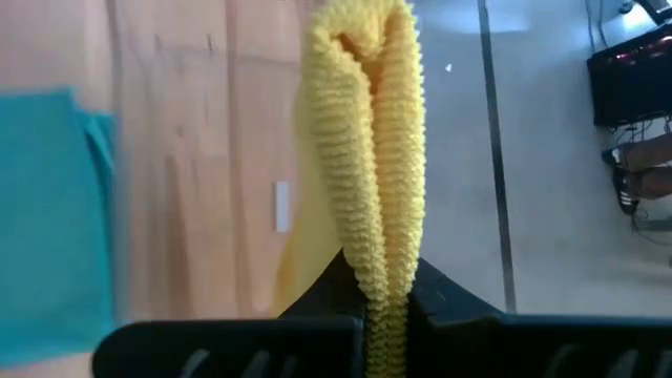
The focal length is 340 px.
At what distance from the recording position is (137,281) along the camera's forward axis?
0.221 m

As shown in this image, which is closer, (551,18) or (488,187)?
(488,187)

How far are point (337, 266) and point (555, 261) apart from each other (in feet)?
7.149

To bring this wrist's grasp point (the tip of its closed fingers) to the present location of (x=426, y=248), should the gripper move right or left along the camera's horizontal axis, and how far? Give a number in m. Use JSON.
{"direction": "right", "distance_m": 0.352}

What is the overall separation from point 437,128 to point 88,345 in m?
1.473

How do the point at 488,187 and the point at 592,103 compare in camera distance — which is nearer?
the point at 488,187

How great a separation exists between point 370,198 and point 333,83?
2.6cm

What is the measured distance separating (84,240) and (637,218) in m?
2.995

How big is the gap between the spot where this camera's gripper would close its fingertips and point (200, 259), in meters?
0.174

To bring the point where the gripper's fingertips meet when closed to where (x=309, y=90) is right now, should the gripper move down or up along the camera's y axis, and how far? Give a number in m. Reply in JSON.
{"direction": "up", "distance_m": 0.040}

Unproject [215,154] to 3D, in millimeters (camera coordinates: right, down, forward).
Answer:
(-92, -26, 250)

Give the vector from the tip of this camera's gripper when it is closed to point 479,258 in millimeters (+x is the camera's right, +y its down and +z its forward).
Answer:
(633, 303, 1466)

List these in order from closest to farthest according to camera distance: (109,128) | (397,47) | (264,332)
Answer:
(264,332) < (397,47) < (109,128)

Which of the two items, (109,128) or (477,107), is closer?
(109,128)

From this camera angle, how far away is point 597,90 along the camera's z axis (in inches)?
83.92

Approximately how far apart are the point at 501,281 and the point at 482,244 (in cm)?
22.7

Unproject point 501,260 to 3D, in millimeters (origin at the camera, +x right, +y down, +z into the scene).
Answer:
(783, 347, 1650)

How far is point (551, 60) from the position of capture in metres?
1.989

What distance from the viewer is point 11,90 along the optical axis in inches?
7.78

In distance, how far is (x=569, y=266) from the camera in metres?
1.920

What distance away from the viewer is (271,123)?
27.1 cm

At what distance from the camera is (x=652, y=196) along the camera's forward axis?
2.048 m

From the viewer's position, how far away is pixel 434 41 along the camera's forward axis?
1543 millimetres

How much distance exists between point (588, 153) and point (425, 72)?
52.95 inches

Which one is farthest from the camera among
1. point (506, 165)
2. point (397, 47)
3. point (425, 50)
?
point (506, 165)

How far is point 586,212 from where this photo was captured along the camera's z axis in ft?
6.714

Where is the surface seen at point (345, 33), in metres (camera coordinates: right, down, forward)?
(0.001, -0.033, 0.072)
